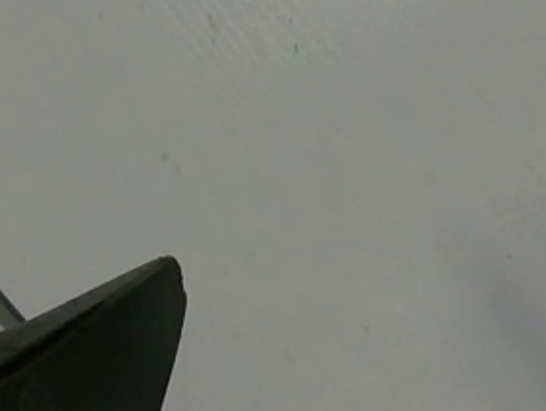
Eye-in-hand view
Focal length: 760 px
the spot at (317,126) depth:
284 millimeters.
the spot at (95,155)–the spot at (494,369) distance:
190 millimeters.
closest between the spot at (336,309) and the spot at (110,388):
The spot at (110,388).
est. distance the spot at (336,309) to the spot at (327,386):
40 millimeters.
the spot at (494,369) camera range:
284 millimeters.
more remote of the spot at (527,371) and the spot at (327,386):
The spot at (327,386).
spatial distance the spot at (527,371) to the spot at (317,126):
122 millimeters.
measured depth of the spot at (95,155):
344 millimeters.
